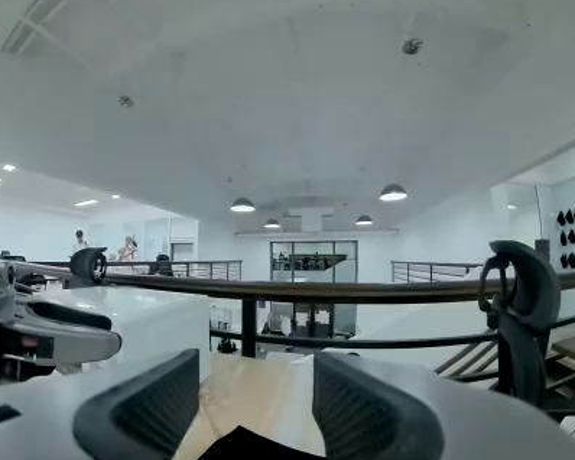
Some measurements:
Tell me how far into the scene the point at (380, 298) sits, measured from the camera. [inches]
About 29.9in.
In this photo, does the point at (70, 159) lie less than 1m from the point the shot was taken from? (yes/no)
No.
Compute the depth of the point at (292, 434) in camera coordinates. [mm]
About 340mm.
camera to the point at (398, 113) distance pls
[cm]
About 309.6cm.
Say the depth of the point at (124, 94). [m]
About 2.057m.
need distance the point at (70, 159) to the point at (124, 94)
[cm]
About 120.9cm.
